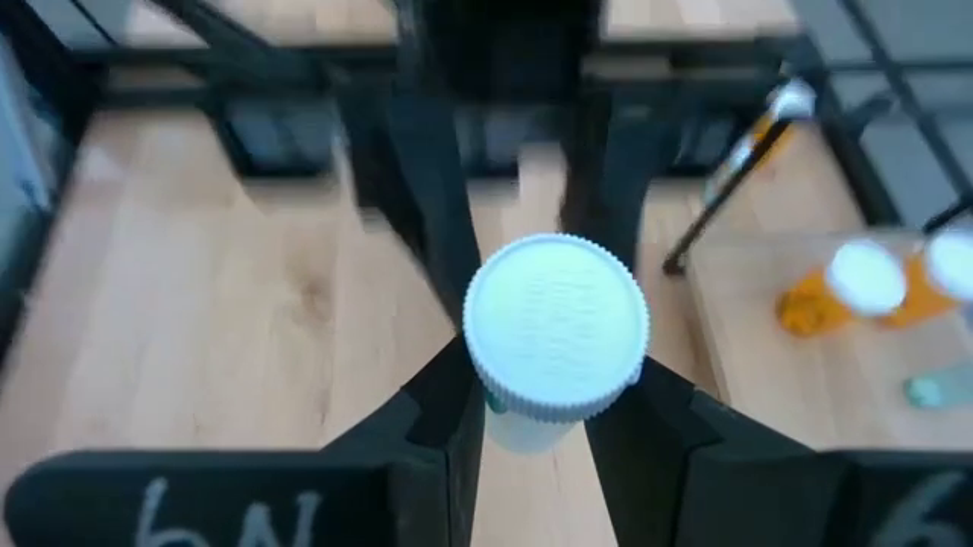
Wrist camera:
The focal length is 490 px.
Reading across the image the way English is read, which one comes later, the bottle at (x=853, y=289) or the white cap at (x=555, y=310)?
The bottle
Turned upside down by a half turn, would the image show the bottle at (x=853, y=289) in its right half?
No
